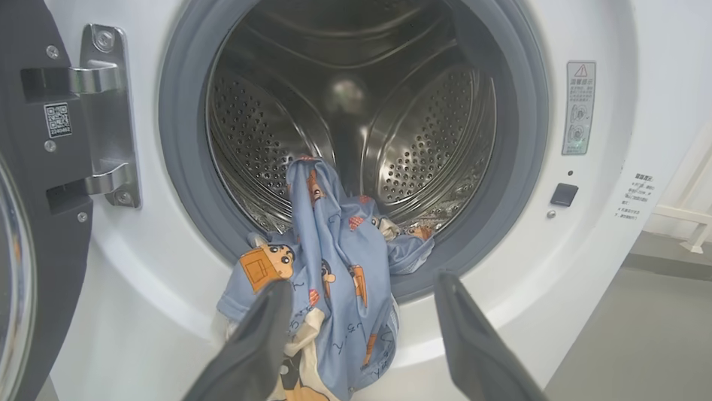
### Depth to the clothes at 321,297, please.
approximately 13 inches

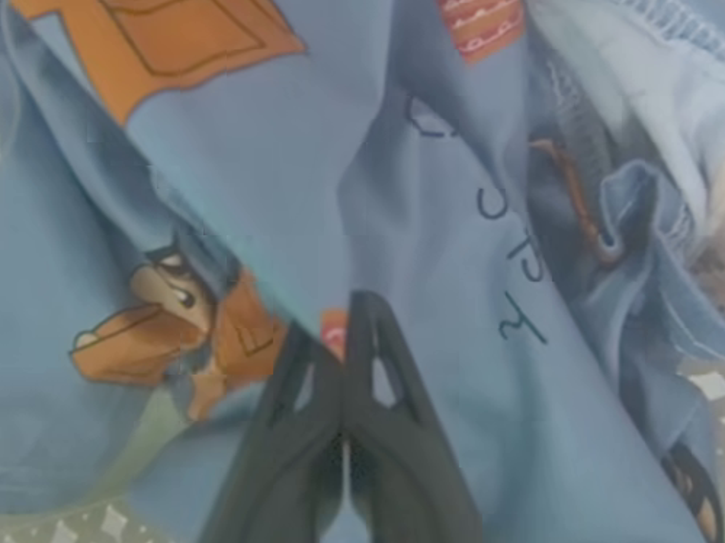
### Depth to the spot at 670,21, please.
approximately 5 inches

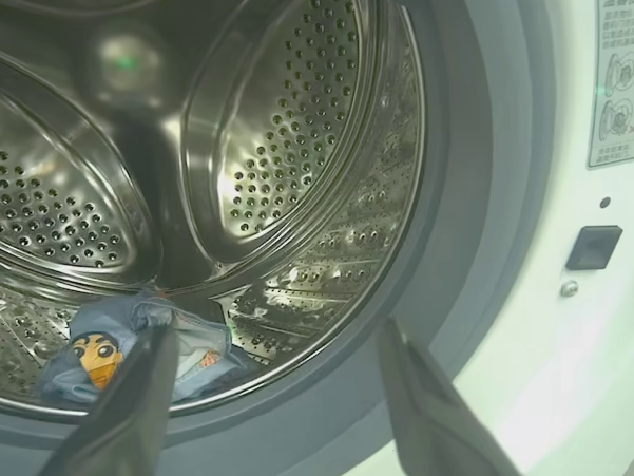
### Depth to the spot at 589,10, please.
approximately 7 inches

